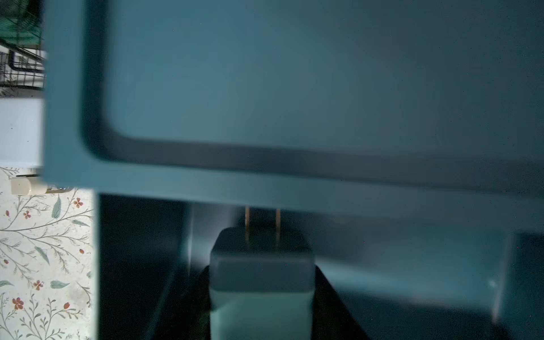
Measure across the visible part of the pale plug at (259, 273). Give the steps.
Actual span: about 3.8 cm
Opposite edges: (209, 273), (315, 273)
Span in the image = 315 - 209 = 106 px
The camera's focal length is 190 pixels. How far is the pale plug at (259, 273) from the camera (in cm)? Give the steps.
Distance = focal length * actual span / span in the image = 190 * 3.8 / 106 = 6.8 cm
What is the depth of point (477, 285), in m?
0.108
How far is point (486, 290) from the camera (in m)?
0.108
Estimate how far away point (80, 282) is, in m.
0.288
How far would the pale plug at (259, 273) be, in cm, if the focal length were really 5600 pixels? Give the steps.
Distance = focal length * actual span / span in the image = 5600 * 3.8 / 106 = 200.8 cm
